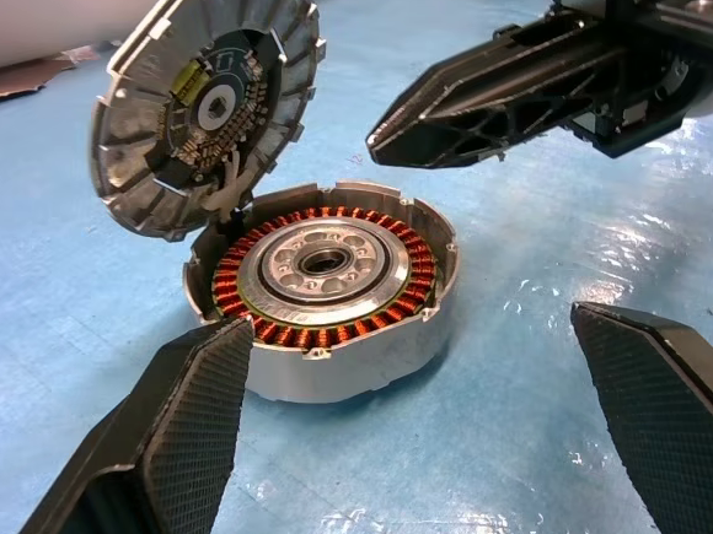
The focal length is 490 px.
1. What distance separates point [643, 100] from the camera? Roughly is fine. Tell me briefly.
147 millimetres.
2. Report the depth value at point [521, 65]. Roughly is fine. Tell me briefly.
136 millimetres from the camera.
3. Let me know the depth of point [381, 321]. Roughly is fine. Tell me briefly.
Somewhere near 148 millimetres.
4. Under 200 millimetres from the camera, point [205, 431]?
yes
5. In this picture, how far from the camera is point [599, 42]? Roughly is fine. Tell me briefly.
Close to 135 millimetres.
6. Which object lies further away from the lens, point [58, 480] or point [598, 314]? Answer in a sentence.
My answer is point [598, 314].
7. Between point [599, 42] and point [58, 480], how far is it? Roughly is fine. Answer in a sentence.
I'd say 158 millimetres.
8. how far point [643, 100] from point [598, 314]
Roughly is fine. Answer in a sentence.
I get 92 millimetres.
